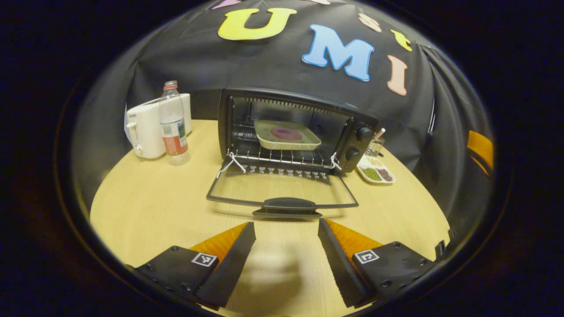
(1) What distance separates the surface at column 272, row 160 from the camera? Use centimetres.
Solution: 33.3 centimetres
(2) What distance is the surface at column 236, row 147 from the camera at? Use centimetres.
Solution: 33.4 centimetres
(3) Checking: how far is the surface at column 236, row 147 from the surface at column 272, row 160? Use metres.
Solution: 0.099 metres
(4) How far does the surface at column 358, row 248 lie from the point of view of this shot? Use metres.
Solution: 0.075 metres
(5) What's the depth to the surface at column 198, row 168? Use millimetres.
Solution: 314 millimetres
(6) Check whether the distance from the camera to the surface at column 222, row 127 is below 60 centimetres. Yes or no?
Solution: Yes
